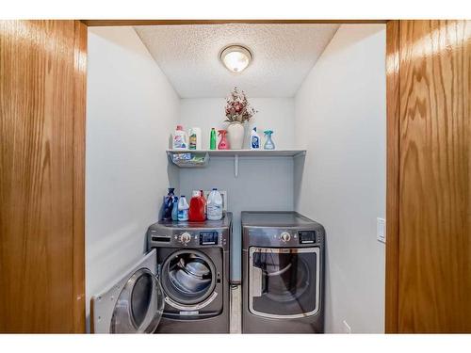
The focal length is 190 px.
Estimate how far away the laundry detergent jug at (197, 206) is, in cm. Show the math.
Edge pixels: (196, 190), (197, 222)
Real size ≈ 32.9 cm
Apparent size = √((197 − 196)² + (222 − 190)²) = 32 px
Depth = focal length × real size ÷ apparent size = 190 × 32.9 ÷ 32 = 195.3 cm
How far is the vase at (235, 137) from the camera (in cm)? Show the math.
Edge pixels: (235, 121), (235, 149)
Real size ≈ 33.3 cm
Apparent size = 149 − 121 = 28 px
Depth = focal length × real size ÷ apparent size = 190 × 33.3 ÷ 28 = 226.0 cm
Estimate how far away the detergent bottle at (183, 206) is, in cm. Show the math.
Edge pixels: (183, 195), (183, 221)
Real size ≈ 27.1 cm
Apparent size = 221 − 195 = 26 px
Depth = focal length × real size ÷ apparent size = 190 × 27.1 ÷ 26 = 198.0 cm
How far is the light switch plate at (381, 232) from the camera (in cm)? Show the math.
Edge pixels: (381, 217), (381, 242)
Real size ≈ 12.5 cm
Apparent size = 242 − 217 = 25 px
Depth = focal length × real size ÷ apparent size = 190 × 12.5 ÷ 25 = 95.0 cm
